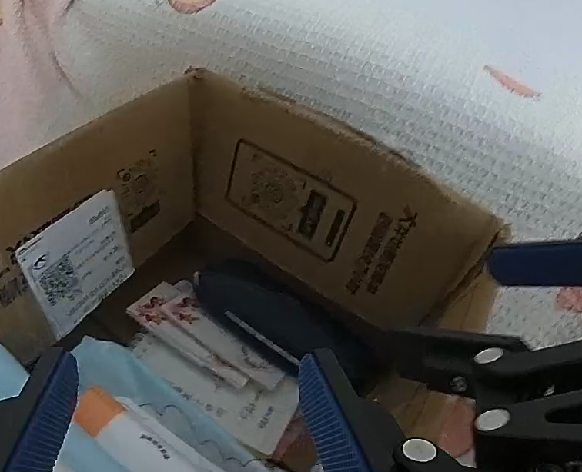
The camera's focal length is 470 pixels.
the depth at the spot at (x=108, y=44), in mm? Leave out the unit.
369
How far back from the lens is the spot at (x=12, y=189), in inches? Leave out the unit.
8.6
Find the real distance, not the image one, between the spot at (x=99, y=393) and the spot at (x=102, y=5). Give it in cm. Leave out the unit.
32.1
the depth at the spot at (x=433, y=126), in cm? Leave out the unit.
29.4
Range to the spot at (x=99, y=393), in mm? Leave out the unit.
221
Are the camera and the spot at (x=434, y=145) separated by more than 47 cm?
no
